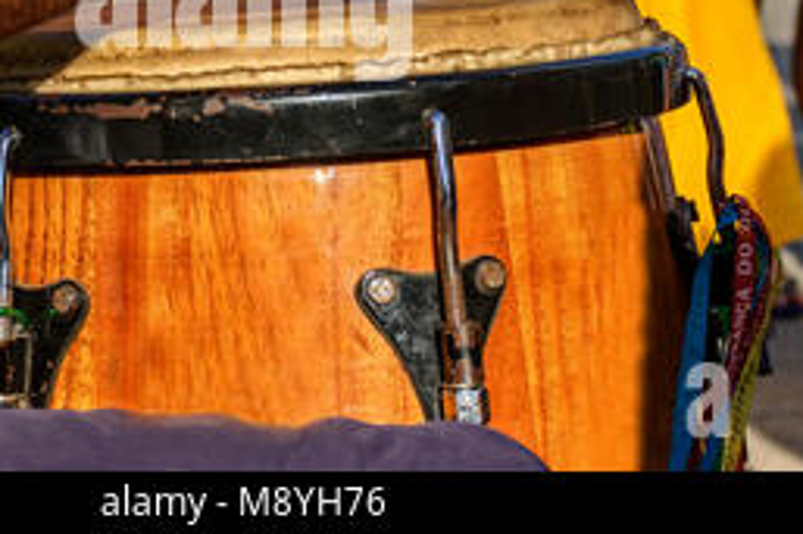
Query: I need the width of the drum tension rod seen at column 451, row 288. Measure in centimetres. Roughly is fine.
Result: 1 centimetre.
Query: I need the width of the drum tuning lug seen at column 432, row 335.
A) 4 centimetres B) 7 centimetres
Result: B)
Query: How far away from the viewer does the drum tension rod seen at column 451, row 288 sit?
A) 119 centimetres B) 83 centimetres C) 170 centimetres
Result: A)
